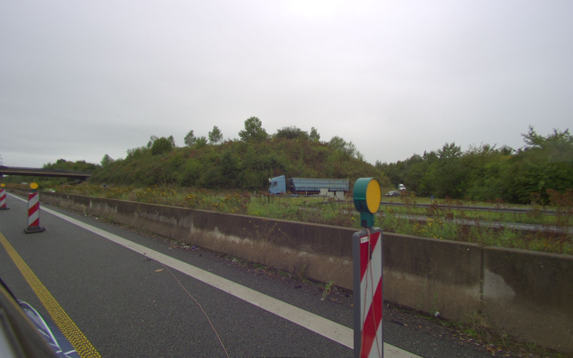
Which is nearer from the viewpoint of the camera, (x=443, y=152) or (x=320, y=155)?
(x=443, y=152)

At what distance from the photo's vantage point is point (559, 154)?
2630cm

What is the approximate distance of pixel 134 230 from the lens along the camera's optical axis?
9.17 meters

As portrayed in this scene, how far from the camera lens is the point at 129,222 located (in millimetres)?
9968

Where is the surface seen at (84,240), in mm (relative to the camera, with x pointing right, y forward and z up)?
(-5102, 7701, -1572)

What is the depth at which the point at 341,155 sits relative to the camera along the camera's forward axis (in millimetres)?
75853

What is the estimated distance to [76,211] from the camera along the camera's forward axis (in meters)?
15.5

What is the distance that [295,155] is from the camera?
67.5 metres

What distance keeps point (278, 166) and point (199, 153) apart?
84.3ft

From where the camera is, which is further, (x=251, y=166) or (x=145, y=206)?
(x=251, y=166)

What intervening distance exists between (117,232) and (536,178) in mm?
32209

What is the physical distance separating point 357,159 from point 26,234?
7157 centimetres

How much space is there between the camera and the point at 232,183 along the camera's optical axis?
196 ft

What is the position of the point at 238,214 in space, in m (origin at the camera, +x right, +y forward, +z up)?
(-0.95, 6.51, -0.77)

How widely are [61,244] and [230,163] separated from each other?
179ft

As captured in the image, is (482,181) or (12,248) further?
(482,181)

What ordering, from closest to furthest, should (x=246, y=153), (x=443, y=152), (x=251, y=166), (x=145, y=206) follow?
(x=145, y=206) < (x=443, y=152) < (x=251, y=166) < (x=246, y=153)

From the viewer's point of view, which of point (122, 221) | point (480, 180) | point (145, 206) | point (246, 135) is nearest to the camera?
point (145, 206)

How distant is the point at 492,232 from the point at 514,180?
3062 cm

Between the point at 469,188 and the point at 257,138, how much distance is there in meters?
53.8

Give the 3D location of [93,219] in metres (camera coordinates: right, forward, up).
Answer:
(-7.91, 12.48, -1.68)

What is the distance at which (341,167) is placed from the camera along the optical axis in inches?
2784

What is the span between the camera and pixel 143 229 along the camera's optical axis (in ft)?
28.5
